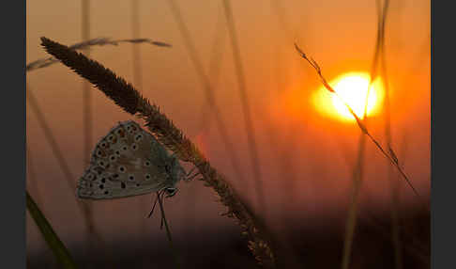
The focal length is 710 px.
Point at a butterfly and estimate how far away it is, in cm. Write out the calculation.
Position in the image: (129, 166)
Opposite edges: (85, 170), (195, 175)
Size in the image = √((195 − 85)² + (175 − 170)²) = 110 px
True size ≈ 1.9 cm
Depth = focal length × true size / size in the image = 710 × 1.9 / 110 = 12.3 cm
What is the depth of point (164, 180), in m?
0.12
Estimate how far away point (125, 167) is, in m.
0.12
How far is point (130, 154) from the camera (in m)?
0.12
